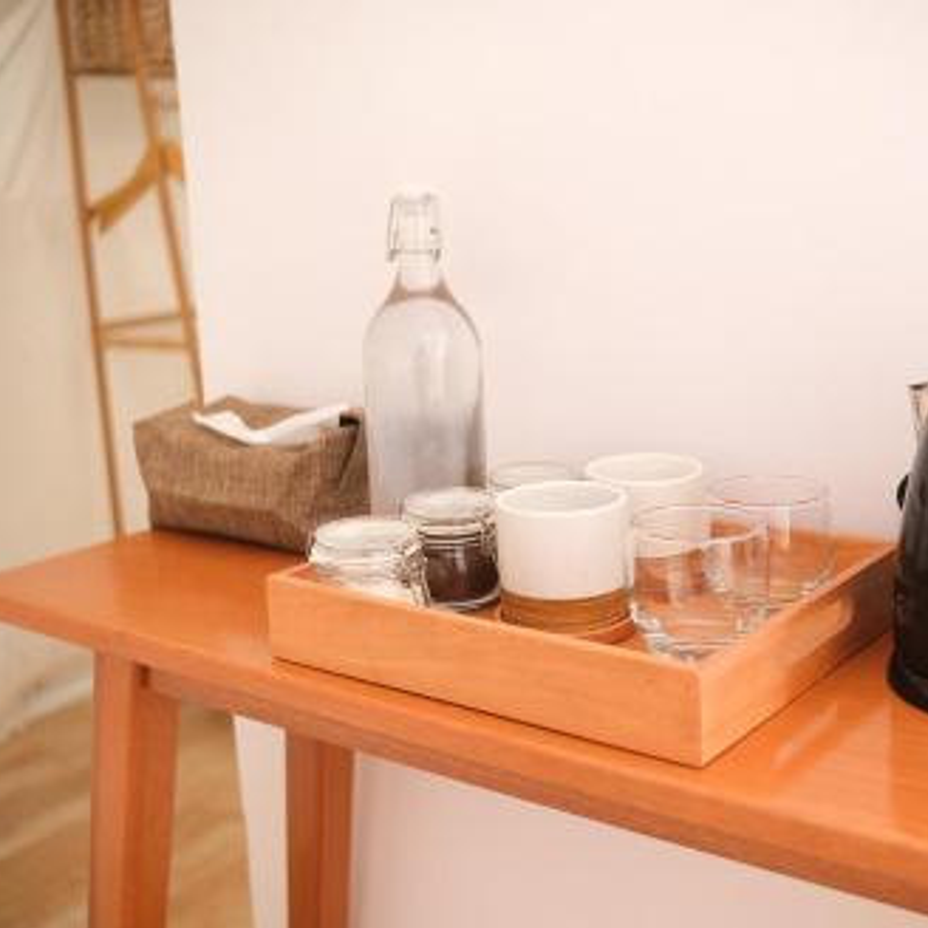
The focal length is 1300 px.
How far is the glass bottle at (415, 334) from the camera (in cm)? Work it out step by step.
Endpoints: (417, 192), (426, 492)
Physical size ≈ 25.4 cm
Apparent size = √((426 − 417)² + (492 − 192)²) = 300 px
Depth = focal length × physical size / apparent size = 1300 × 25.4 / 300 = 110.1 cm
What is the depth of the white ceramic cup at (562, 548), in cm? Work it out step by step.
Endpoints: (496, 540), (630, 540)
Physical size ≈ 9.0 cm
Apparent size = 630 − 496 = 134 px
Depth = focal length × physical size / apparent size = 1300 × 9.0 / 134 = 87.3 cm
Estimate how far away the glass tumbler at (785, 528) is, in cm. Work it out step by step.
Endpoints: (774, 474), (774, 607)
Physical size ≈ 9.5 cm
Apparent size = 607 − 474 = 133 px
Depth = focal length × physical size / apparent size = 1300 × 9.5 / 133 = 92.9 cm
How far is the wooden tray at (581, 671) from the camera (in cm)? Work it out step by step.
Endpoints: (267, 643), (890, 616)
Physical size ≈ 39.8 cm
Apparent size = √((890 − 267)² + (643 − 616)²) = 624 px
Depth = focal length × physical size / apparent size = 1300 × 39.8 / 624 = 82.9 cm
